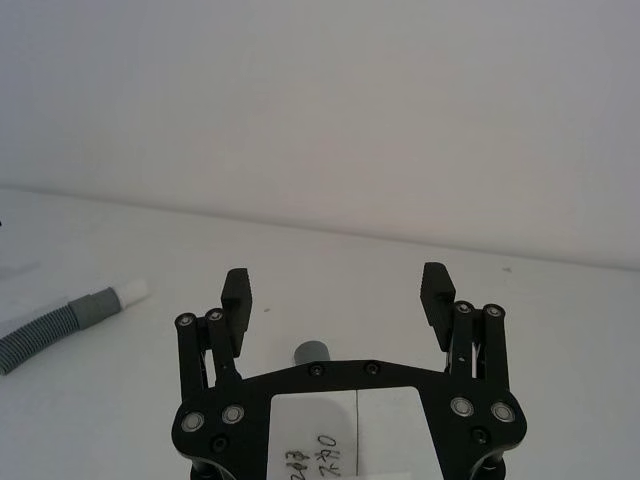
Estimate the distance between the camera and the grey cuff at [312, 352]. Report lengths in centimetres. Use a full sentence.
The grey cuff at [312, 352] has a depth from the camera of 29.7 centimeters.
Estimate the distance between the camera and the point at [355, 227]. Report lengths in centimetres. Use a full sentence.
The point at [355, 227] has a depth from the camera of 49.4 centimeters.
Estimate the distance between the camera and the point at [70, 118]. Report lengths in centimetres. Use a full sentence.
The point at [70, 118] has a depth from the camera of 47.3 centimeters.
